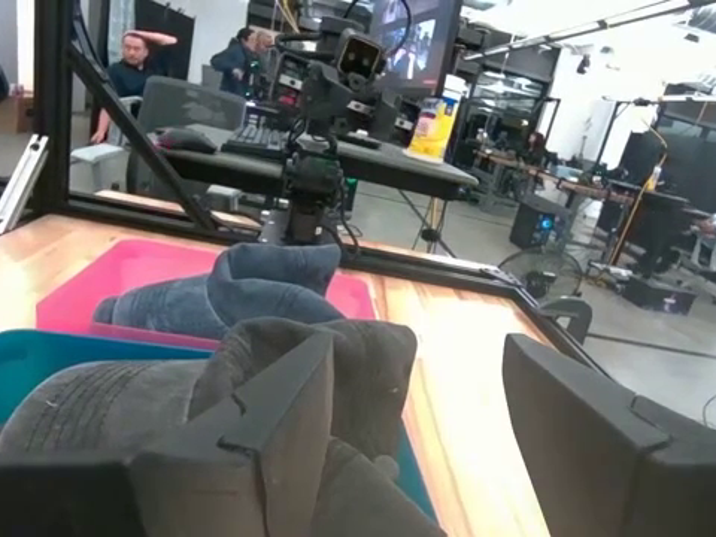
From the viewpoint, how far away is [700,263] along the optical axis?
392.7cm

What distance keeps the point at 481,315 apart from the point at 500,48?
190.61 inches

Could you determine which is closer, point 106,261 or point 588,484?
point 588,484

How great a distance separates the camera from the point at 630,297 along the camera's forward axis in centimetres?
376.6

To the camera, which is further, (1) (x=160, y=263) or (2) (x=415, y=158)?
(2) (x=415, y=158)

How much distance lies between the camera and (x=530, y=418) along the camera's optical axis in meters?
0.089

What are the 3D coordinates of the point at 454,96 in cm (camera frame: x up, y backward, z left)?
(40.9, -113.6, -23.0)

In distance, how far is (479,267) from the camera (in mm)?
865

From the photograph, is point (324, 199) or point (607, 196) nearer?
point (324, 199)

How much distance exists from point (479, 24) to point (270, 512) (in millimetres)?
5447

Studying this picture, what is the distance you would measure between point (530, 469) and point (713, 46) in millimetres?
5345

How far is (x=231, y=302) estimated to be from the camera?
38.7 centimetres

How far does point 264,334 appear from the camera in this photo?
0.862 ft

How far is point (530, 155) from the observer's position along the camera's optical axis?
15.525ft

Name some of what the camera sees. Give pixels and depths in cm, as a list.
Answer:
- table [21,269]: 53.2 cm

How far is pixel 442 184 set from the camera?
1107 millimetres

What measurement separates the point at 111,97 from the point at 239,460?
0.740m

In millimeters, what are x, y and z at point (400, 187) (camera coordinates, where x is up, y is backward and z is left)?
(186, -1105, -99)
